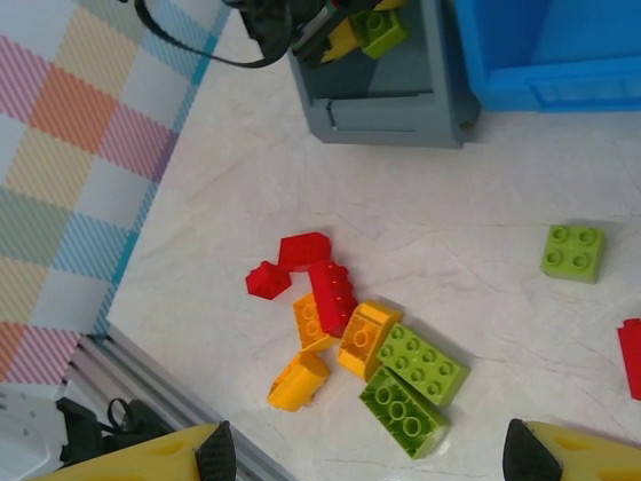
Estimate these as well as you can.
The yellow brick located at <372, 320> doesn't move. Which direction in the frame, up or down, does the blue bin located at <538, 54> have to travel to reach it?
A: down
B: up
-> A
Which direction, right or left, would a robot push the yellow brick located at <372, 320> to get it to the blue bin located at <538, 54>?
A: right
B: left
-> A
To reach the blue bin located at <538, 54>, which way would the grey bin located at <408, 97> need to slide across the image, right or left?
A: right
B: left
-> A
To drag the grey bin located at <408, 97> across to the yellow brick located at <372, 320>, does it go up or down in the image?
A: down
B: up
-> A
